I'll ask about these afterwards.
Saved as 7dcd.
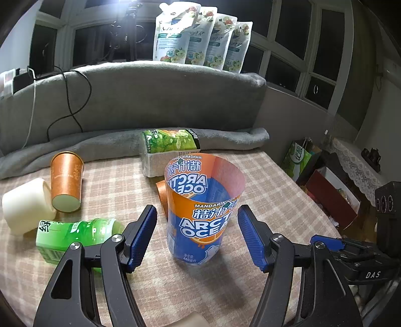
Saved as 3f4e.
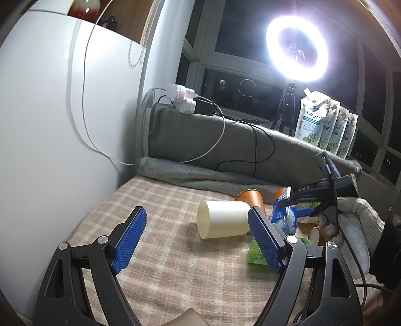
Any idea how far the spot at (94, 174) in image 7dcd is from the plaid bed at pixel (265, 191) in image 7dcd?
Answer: ~35.8 centimetres
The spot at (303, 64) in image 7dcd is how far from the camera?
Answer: 115.2 centimetres from the camera.
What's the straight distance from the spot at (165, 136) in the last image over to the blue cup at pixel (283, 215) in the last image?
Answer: The distance is about 38.1 centimetres.
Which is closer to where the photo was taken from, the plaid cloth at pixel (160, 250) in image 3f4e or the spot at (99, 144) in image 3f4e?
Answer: the plaid cloth at pixel (160, 250) in image 3f4e
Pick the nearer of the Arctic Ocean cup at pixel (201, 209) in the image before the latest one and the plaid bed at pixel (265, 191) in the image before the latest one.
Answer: The closer one is the Arctic Ocean cup.
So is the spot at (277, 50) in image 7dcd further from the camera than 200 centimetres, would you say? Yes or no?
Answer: no
